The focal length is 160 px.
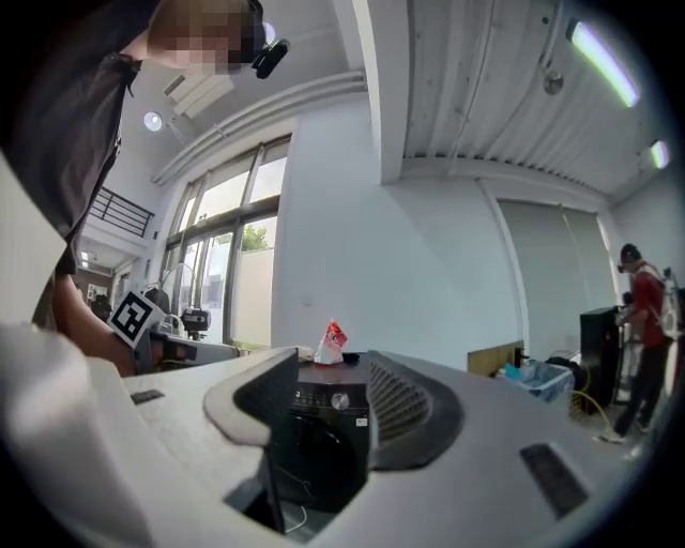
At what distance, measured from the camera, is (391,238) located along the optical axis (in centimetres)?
139.3

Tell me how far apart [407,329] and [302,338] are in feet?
2.955

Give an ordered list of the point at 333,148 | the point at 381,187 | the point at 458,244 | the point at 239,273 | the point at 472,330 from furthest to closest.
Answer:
the point at 239,273, the point at 333,148, the point at 381,187, the point at 458,244, the point at 472,330

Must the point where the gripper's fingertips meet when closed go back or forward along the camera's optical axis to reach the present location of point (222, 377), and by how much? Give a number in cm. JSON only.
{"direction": "back", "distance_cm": 5.1}

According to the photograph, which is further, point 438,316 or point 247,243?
point 247,243

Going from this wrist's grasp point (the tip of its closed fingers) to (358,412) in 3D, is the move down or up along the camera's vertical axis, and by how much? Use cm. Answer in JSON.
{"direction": "down", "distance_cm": 46.1}

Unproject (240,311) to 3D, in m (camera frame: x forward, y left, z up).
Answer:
(1.984, 1.273, -0.511)

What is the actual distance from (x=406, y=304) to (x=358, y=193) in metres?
1.194

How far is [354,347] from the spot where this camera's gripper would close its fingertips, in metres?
1.291

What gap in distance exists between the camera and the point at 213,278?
224.3cm

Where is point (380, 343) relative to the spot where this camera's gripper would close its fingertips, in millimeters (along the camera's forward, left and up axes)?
(1117, -379, -503)

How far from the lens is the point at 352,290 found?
1.372 m

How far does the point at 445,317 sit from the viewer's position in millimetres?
1141

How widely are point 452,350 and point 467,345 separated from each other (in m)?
0.142

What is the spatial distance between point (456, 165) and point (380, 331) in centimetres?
188.5

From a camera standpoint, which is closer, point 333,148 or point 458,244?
point 458,244

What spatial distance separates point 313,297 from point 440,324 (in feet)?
3.646

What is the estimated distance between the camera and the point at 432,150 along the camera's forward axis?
128.3 centimetres

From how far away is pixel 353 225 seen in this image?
59.24 inches

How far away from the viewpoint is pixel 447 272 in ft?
3.978

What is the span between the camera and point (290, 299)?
1.489 m

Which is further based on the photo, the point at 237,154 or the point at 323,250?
the point at 237,154

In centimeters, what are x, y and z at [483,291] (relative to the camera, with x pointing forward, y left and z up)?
(110.0, -128.1, -15.0)

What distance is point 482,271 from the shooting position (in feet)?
3.725

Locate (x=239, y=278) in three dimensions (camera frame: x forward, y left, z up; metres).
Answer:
(2.115, 1.356, -0.064)

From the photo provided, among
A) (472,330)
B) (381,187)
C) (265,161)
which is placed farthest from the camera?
(265,161)

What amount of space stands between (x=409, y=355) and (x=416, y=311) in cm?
35.9
